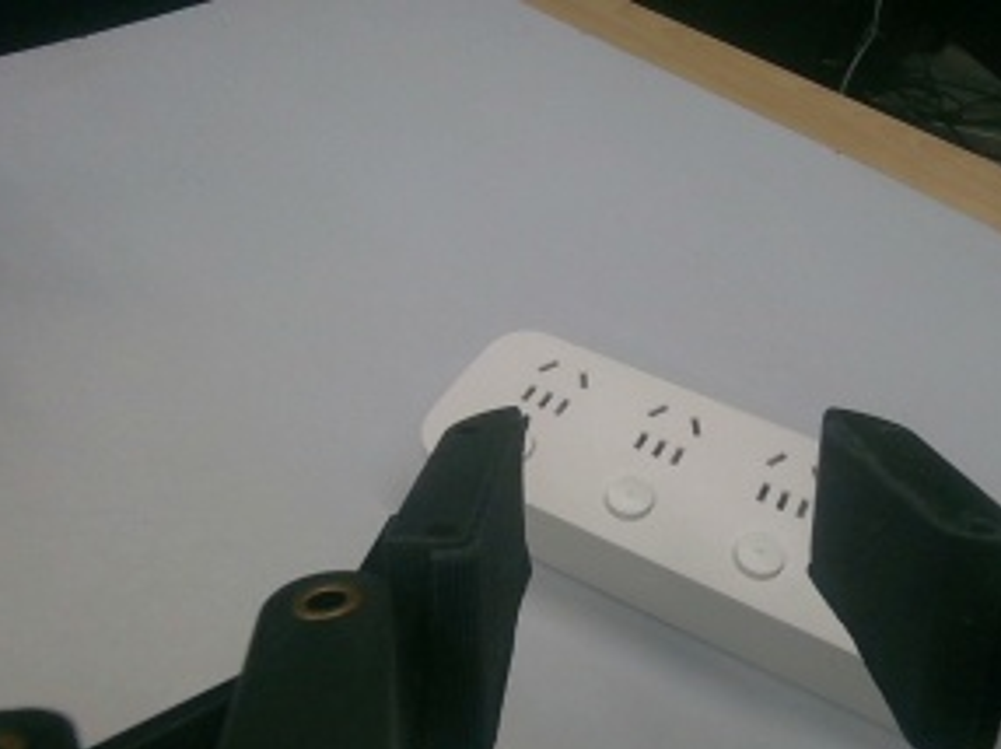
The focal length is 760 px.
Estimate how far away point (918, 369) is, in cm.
31.6
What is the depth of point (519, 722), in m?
0.217
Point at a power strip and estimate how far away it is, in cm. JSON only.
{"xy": [666, 481], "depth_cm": 23.5}
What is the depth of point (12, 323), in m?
0.309
